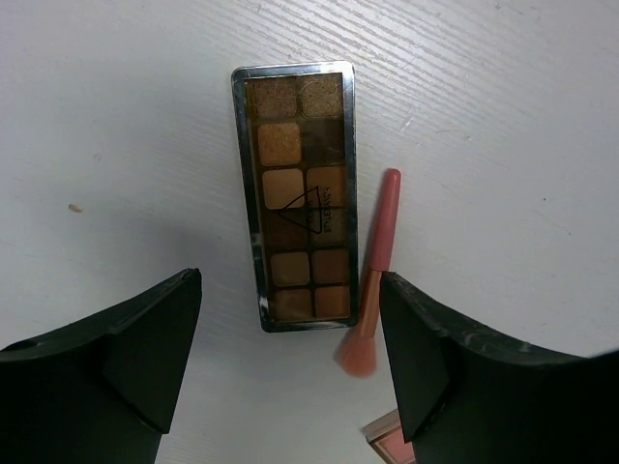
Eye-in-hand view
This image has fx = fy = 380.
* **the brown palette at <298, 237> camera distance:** 189 mm
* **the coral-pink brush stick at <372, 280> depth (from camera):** 195 mm
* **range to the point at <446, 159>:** 182 mm
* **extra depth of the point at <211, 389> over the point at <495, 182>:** 40 mm
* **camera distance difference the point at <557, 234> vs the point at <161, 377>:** 87 mm
